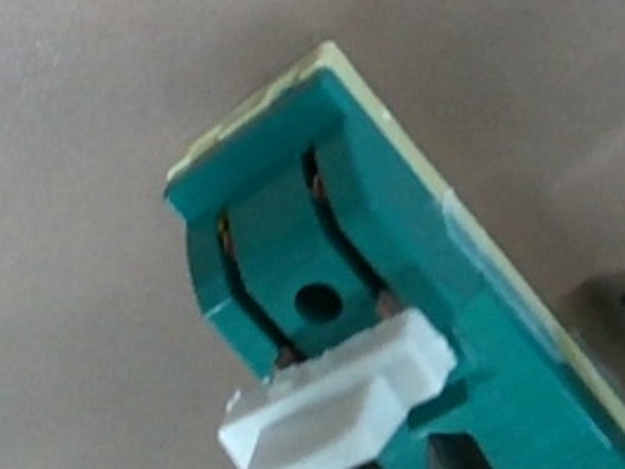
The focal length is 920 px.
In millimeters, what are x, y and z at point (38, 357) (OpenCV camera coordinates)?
(-71, 32, 237)

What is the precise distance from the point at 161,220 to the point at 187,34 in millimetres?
46

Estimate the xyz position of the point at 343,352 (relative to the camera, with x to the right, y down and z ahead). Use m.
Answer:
(0.005, 0.021, 0.170)

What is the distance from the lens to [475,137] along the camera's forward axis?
20.1 centimetres

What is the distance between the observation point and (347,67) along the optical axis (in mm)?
191

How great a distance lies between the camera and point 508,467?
20.1 cm

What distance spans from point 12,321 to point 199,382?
5.0 cm

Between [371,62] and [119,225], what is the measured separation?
0.072 meters

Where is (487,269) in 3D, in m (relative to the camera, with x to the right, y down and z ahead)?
(0.035, 0.007, 0.191)

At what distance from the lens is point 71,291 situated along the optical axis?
0.745 ft

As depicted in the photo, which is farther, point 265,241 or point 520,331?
point 520,331

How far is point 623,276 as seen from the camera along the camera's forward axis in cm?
21.3

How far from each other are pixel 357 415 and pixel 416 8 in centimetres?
8.4

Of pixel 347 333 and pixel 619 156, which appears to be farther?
pixel 619 156

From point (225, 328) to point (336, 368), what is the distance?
2.3 cm

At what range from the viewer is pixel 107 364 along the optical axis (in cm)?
23.6

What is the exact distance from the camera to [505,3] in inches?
7.38

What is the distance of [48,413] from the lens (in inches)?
9.64

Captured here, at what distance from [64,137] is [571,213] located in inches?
4.55

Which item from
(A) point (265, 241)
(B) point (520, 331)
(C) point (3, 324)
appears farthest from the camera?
(C) point (3, 324)

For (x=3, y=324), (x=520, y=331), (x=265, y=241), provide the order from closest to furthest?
(x=265, y=241), (x=520, y=331), (x=3, y=324)

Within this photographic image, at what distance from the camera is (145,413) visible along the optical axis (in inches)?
9.52

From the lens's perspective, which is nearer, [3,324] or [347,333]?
[347,333]
